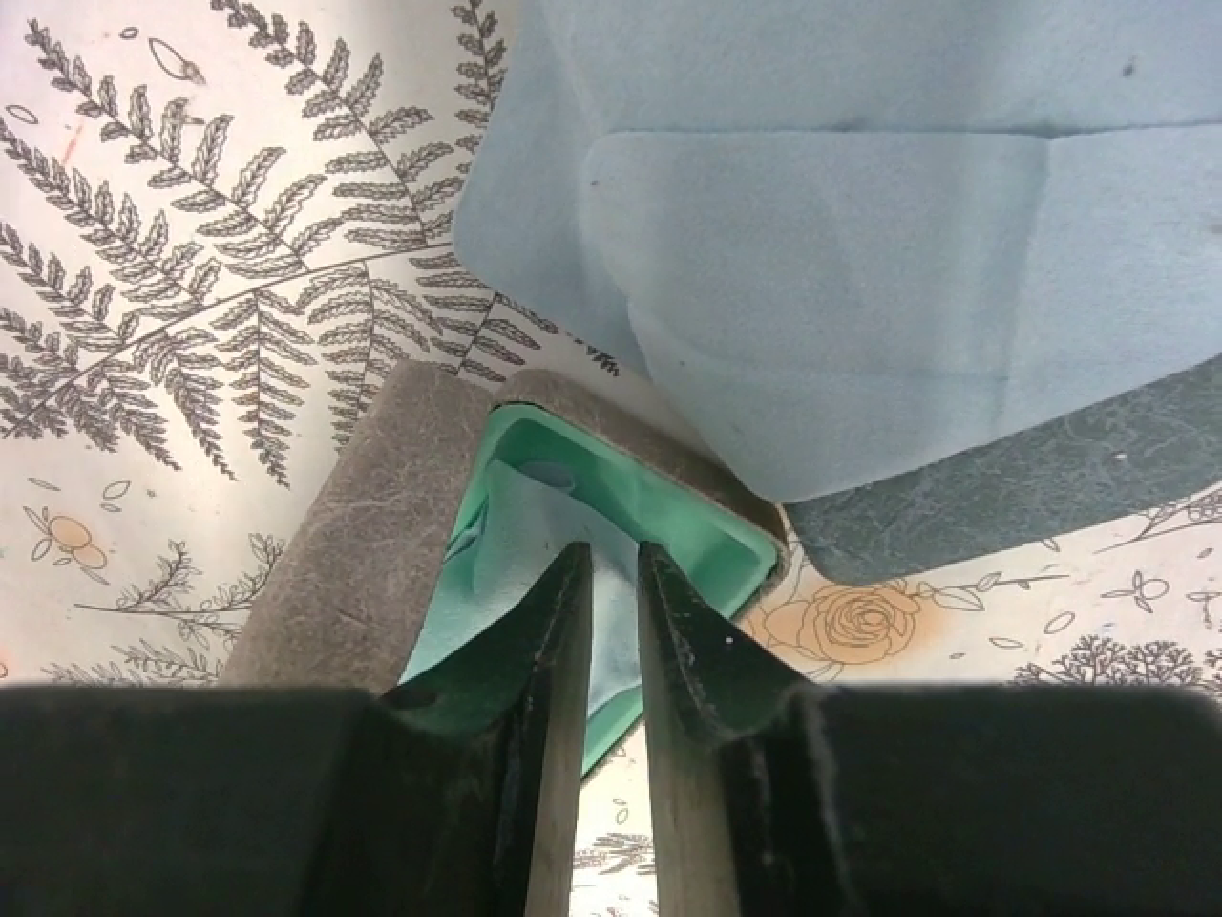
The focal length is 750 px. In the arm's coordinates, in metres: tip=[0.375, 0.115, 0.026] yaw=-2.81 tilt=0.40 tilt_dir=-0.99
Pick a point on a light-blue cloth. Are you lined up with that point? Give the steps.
Light-blue cloth: pixel (884, 234)
Where the gripper would land: (611, 553)
Offset right in the picture: about 0.038 m
Offset up in the picture: about 0.068 m
Picture right, in the arm's axes = (cos(yaw), sin(yaw)) = (cos(-2.81), sin(-2.81)) = (-0.946, -0.326)
Picture up, in the arm's axes = (-sin(yaw), cos(yaw)) = (0.326, -0.946)
Move = offset right * picture right + offset up * picture up = 0.038 * (-0.946, -0.326) + 0.068 * (0.326, -0.946) = (-0.014, -0.077) m
Goal = tip + move = (0.375, 0.115) + (-0.014, -0.077) = (0.361, 0.038) m
Distance to move = sqrt((-0.014)^2 + (-0.077)^2) = 0.078 m
Lined up (within 0.02 m)? 0.078 >= 0.02, so no
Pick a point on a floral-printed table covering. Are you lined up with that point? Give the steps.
Floral-printed table covering: pixel (231, 176)
Where the gripper would land: (611, 553)
Offset right in the picture: about -0.070 m
Offset up in the picture: about 0.072 m
Picture right, in the arm's axes = (cos(yaw), sin(yaw)) = (cos(-2.81), sin(-2.81)) = (-0.946, -0.326)
Picture up, in the arm's axes = (-sin(yaw), cos(yaw)) = (0.326, -0.946)
Move = offset right * picture right + offset up * picture up = -0.070 * (-0.946, -0.326) + 0.072 * (0.326, -0.946) = (0.090, -0.045) m
Goal = tip + move = (0.375, 0.115) + (0.090, -0.045) = (0.465, 0.070) m
Distance to move = sqrt(0.090^2 + (-0.045)^2) = 0.101 m
Lined up (within 0.02 m)? 0.101 >= 0.02, so no
